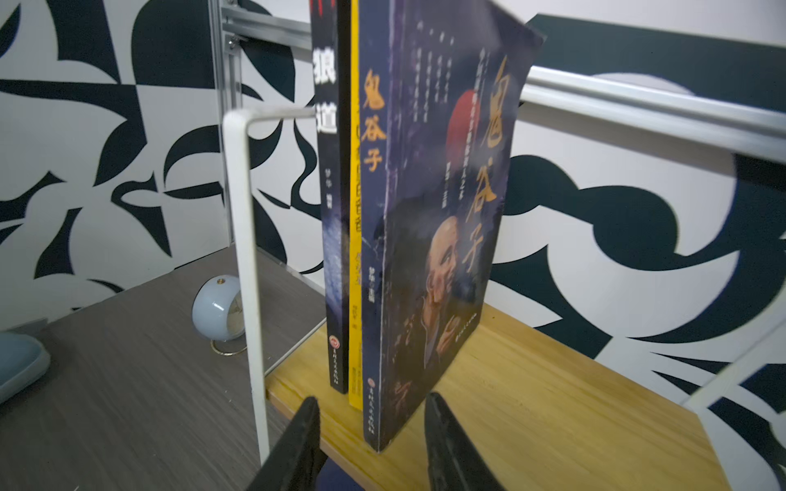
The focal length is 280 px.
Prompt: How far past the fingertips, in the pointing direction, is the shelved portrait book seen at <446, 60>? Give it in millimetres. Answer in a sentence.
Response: To be level with the shelved portrait book seen at <446, 60>, the gripper must still advance 66 millimetres.

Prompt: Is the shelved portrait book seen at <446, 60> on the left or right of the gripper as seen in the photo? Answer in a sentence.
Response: Aligning the TCP with the shelved portrait book seen at <446, 60> requires a shift to the right.

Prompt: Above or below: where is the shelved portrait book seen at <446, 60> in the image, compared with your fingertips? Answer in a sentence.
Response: The shelved portrait book seen at <446, 60> appears above the fingertips in the image.

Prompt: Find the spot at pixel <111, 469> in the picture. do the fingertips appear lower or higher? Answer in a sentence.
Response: In the picture, the fingertips appear higher than the spot at pixel <111, 469>.

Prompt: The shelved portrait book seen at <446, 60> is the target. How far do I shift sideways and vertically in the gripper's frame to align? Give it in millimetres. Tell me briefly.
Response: It's 30 millimetres right and 101 millimetres up.

